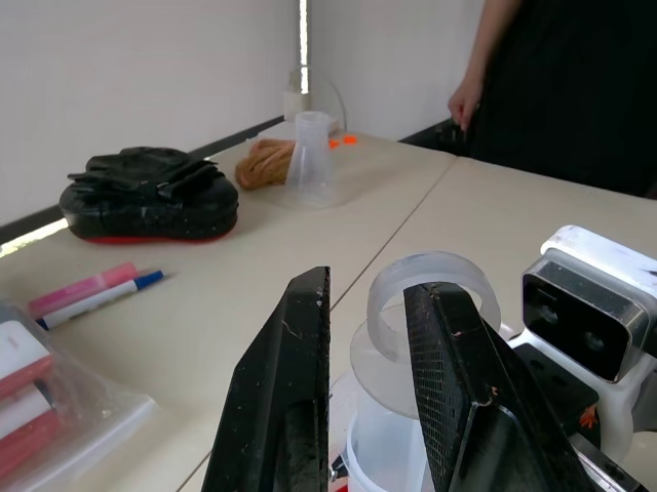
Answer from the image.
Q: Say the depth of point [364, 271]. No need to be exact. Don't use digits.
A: Forty-eight centimetres
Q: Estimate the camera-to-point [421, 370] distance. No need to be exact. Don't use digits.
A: Eight centimetres
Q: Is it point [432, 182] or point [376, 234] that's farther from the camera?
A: Point [432, 182]
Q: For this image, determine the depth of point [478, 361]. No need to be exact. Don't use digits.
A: Six centimetres
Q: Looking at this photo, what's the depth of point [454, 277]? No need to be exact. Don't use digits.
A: Eleven centimetres
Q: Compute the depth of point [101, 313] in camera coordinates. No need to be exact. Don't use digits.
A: Forty-one centimetres
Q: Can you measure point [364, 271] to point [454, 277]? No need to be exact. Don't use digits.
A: Thirty-seven centimetres
